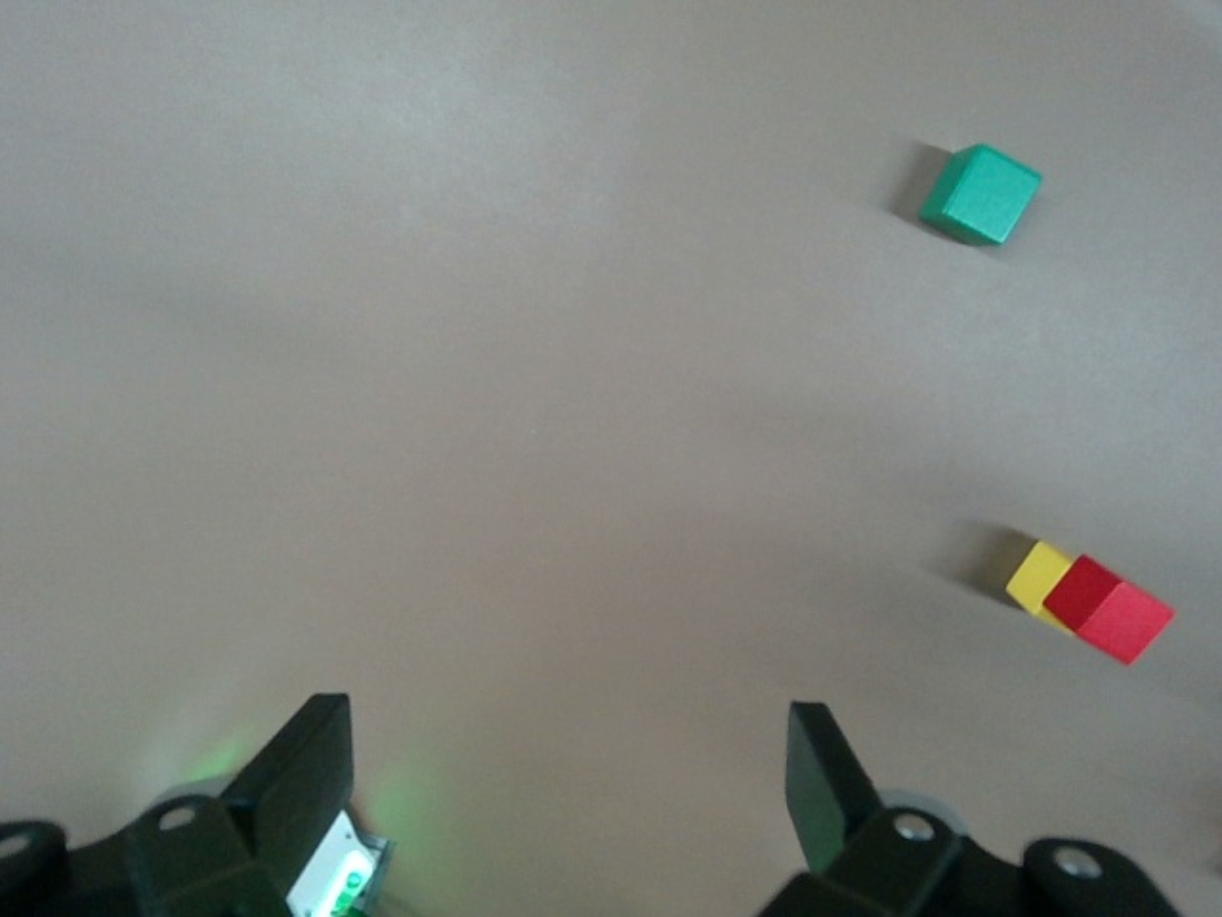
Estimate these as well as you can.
(1) Is the green cube at pixel (982, 193)'s width under 3 centimeters?
Options: No | Yes
Solution: No
(2) Could you estimate how far the red block at pixel (1108, 612) is from the camera?
Options: 110 centimeters | 236 centimeters | 51 centimeters
Solution: 51 centimeters
(3) I need the actual distance from the red block at pixel (1108, 612) to the yellow cube at pixel (1039, 577), not the on-screen one.
Options: 8 centimeters | 3 centimeters | 2 centimeters | 5 centimeters
Solution: 8 centimeters
